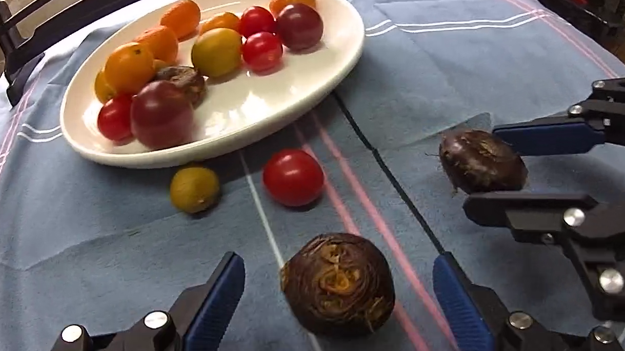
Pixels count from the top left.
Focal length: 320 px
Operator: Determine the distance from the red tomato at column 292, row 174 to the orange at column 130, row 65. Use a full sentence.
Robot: The orange at column 130, row 65 lies at a distance from the red tomato at column 292, row 174 of about 13.4 cm.
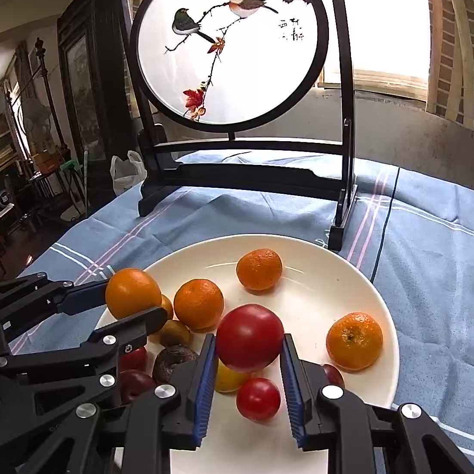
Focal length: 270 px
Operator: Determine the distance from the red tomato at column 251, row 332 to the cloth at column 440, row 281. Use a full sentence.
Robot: The cloth at column 440, row 281 lies at a distance from the red tomato at column 251, row 332 of about 25.4 cm.
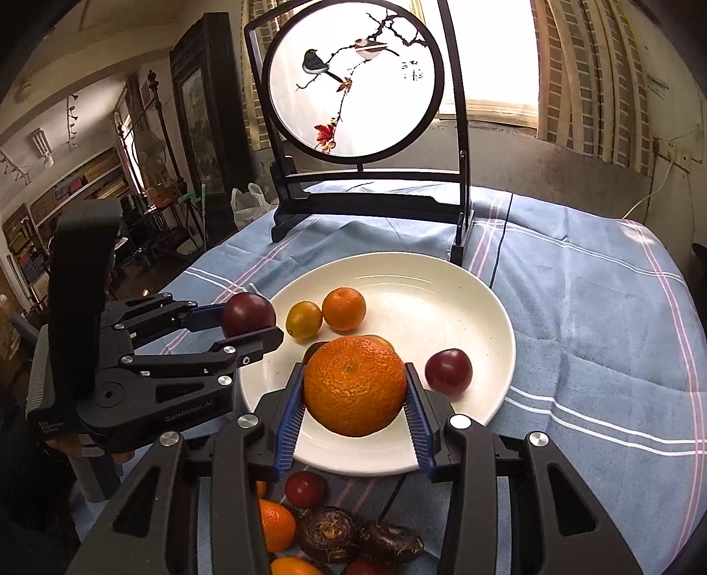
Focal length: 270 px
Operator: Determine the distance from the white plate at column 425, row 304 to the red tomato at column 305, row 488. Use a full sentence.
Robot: The red tomato at column 305, row 488 lies at a distance from the white plate at column 425, row 304 of about 21.7 cm.
